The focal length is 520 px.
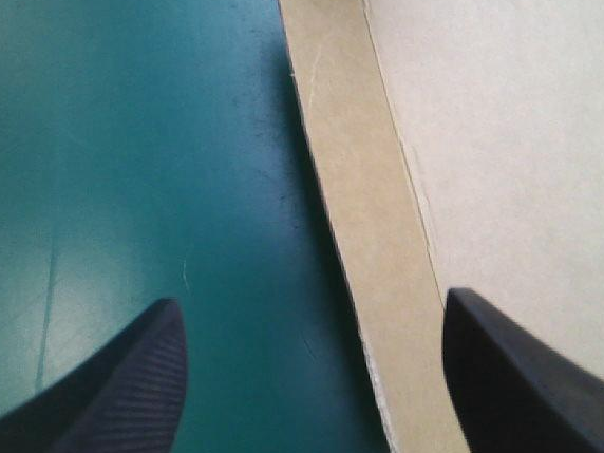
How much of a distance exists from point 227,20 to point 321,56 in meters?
0.087

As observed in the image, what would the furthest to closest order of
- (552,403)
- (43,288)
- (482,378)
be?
(43,288) → (482,378) → (552,403)

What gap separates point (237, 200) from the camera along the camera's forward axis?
0.303 metres

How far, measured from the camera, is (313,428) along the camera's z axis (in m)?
0.298

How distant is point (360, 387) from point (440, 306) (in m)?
0.064

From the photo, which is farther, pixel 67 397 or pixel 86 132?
pixel 86 132

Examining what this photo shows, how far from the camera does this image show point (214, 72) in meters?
0.306

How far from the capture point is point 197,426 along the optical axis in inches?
11.68

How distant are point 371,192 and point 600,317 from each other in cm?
16.0

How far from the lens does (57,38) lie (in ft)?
0.996

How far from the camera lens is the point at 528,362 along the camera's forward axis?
0.085 metres

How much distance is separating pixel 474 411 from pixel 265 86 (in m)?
0.242

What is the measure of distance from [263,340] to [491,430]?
0.699 feet

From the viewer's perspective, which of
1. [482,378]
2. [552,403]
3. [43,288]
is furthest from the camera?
[43,288]

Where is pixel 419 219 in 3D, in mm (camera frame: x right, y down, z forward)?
(69, -4, 305)

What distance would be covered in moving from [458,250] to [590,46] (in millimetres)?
150

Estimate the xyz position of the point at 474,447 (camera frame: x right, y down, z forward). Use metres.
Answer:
(0.034, 0.043, 0.106)

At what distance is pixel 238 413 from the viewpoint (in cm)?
29.8

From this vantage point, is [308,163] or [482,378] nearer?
[482,378]

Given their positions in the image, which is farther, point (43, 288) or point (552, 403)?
point (43, 288)

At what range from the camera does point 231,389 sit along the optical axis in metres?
0.298

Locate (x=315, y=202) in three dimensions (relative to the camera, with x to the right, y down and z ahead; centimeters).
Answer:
(0.8, -1.4, 30.4)

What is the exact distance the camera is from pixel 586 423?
68mm
